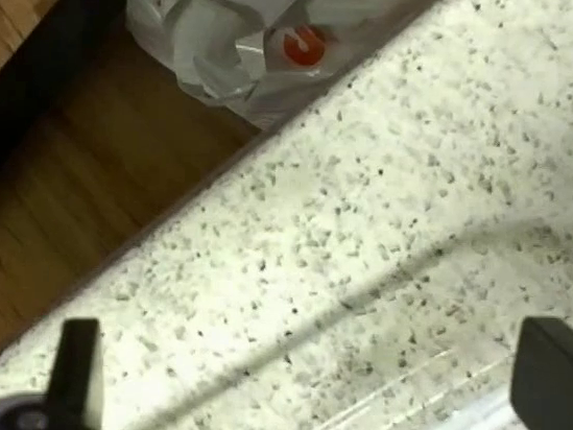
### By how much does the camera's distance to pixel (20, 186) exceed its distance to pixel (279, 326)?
83.4 centimeters

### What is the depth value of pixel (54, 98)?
112.7 centimeters

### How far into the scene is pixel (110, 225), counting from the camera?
109.9 centimeters

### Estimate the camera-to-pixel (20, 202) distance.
109.0 centimeters

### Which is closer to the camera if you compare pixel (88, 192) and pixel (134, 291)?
pixel (134, 291)

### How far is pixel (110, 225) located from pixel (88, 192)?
6.0 centimeters

